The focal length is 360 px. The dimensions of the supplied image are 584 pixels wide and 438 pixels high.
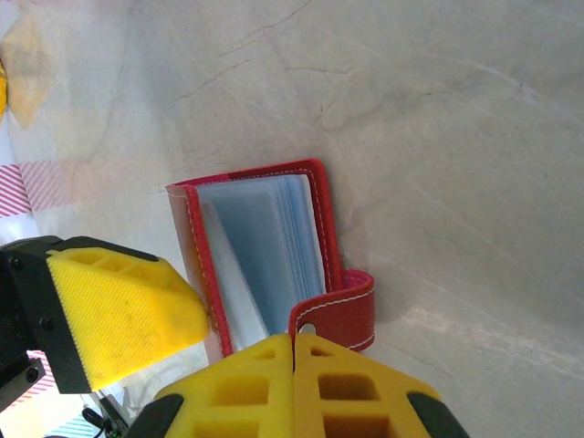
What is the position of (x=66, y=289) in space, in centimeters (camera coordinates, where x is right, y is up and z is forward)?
(-8.2, -2.6, 13.2)

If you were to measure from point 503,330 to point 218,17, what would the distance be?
150 millimetres

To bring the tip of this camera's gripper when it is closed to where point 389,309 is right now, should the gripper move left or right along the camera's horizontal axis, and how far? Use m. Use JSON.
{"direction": "right", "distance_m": 0.033}

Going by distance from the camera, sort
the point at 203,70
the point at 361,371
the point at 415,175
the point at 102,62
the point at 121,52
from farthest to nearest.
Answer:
1. the point at 102,62
2. the point at 121,52
3. the point at 203,70
4. the point at 415,175
5. the point at 361,371

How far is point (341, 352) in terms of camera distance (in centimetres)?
7.9

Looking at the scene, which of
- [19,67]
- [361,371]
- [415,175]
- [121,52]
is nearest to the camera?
[361,371]

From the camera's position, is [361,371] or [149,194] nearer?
[361,371]

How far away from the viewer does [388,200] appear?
0.11 meters

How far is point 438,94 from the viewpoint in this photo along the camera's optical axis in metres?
0.09

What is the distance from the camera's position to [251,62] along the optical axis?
0.14 meters

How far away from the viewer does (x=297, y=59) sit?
12.2 cm

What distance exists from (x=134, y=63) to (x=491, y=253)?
0.679 feet

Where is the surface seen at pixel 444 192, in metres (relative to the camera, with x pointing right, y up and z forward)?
(0.043, 0.008, 0.098)

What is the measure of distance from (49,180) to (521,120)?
0.50 metres

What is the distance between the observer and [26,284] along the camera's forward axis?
0.443 feet

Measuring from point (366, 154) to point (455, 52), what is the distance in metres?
0.04

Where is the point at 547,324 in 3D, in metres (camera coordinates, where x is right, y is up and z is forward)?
(0.064, -0.026, 0.088)

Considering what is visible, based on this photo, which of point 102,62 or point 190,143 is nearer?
point 190,143

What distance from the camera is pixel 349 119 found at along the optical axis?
11.3 centimetres

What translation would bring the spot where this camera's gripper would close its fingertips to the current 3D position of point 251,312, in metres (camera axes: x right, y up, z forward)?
(-0.015, 0.000, 0.042)

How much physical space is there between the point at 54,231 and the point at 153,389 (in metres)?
0.29

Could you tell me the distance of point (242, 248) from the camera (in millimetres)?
132

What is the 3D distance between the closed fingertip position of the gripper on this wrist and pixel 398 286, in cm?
4.4

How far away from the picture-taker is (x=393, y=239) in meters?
0.11

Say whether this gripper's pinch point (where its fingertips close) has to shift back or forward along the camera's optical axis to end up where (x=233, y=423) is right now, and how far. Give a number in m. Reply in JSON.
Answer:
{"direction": "back", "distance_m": 0.034}

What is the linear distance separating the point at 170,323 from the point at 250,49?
0.349 ft

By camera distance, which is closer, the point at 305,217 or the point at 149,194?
the point at 305,217
